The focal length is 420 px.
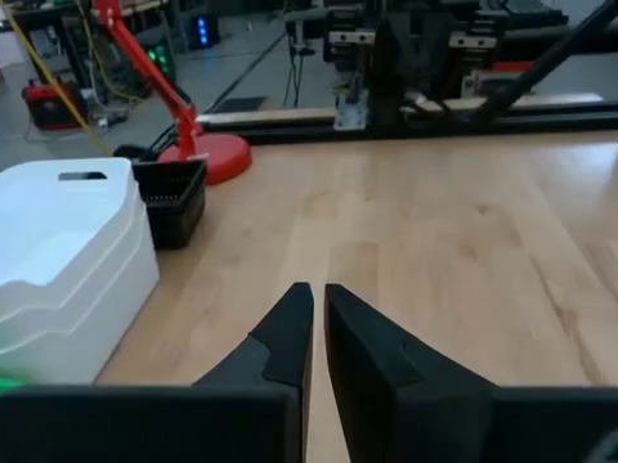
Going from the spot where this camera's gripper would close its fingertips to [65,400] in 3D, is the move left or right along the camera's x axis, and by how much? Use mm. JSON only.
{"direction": "left", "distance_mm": 22}

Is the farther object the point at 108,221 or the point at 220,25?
the point at 220,25

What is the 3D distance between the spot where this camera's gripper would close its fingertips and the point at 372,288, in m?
0.290

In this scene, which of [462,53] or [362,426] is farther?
[462,53]

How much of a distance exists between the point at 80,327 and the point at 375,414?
29.4cm

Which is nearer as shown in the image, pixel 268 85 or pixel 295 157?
pixel 295 157

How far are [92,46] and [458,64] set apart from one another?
4.024 metres

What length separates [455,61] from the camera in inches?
18.44

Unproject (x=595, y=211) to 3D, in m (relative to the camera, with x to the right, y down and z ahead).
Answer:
(0.304, -0.021, 0.466)

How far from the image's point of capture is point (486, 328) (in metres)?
0.344

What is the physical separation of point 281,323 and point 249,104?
11.446ft

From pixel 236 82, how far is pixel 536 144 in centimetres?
358.7

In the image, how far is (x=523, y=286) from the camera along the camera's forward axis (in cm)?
37.9

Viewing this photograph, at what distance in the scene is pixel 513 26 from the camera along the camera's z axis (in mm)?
924

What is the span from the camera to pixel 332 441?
27.4cm

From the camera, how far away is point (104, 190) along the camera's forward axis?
39.5 cm

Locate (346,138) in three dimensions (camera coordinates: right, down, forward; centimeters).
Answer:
(6.0, -15.1, 68.5)

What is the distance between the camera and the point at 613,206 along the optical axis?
47.0cm

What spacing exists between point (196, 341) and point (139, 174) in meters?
0.264

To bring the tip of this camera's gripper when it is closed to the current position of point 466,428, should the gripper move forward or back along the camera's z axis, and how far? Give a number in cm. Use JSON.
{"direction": "back", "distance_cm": 6.9}

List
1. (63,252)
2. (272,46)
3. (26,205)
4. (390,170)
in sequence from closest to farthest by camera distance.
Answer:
(26,205)
(63,252)
(390,170)
(272,46)

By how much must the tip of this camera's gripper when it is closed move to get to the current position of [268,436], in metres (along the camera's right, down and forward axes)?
(-0.005, -0.002, -0.074)

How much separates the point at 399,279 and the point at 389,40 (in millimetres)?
241

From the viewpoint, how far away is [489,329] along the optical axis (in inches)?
13.47

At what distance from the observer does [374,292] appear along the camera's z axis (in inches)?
15.25

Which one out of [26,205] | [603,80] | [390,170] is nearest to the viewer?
[26,205]

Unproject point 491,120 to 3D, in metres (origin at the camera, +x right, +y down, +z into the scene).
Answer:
(0.272, -0.168, 0.650)
